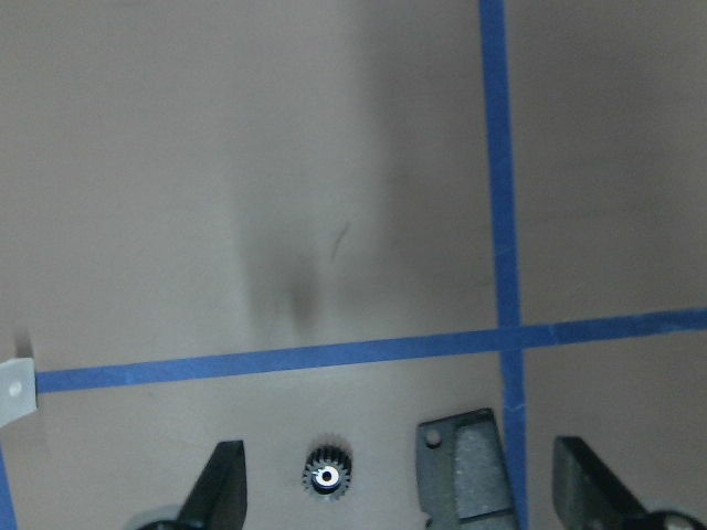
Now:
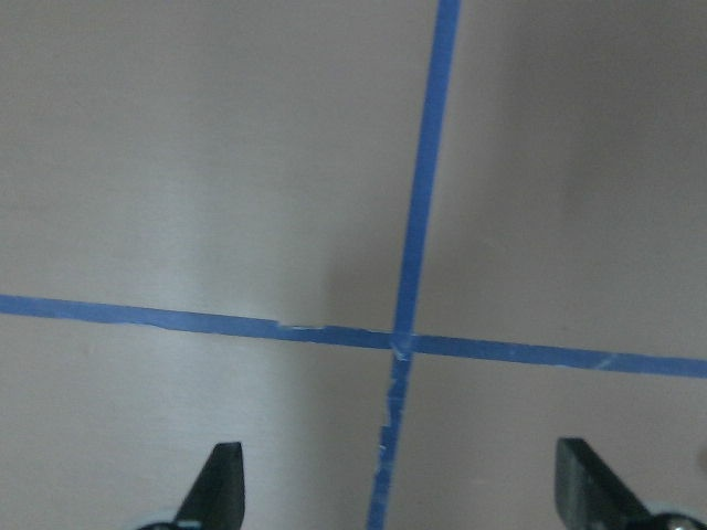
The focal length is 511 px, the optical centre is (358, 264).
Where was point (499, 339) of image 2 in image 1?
out of view
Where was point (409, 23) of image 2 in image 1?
out of view
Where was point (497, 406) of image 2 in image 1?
out of view
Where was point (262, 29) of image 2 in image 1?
out of view
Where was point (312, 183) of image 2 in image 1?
out of view
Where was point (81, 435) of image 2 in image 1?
out of view
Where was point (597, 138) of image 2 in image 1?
out of view
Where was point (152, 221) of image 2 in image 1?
out of view
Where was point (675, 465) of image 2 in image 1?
out of view
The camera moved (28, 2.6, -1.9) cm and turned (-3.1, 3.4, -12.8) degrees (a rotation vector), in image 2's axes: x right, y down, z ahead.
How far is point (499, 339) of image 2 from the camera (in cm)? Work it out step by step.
Match in image 1: out of view, so can't triangulate
Depth by eye ~ 25.3 cm
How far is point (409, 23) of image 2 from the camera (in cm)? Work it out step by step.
Match in image 1: out of view, so can't triangulate
Depth by eye ~ 22.5 cm
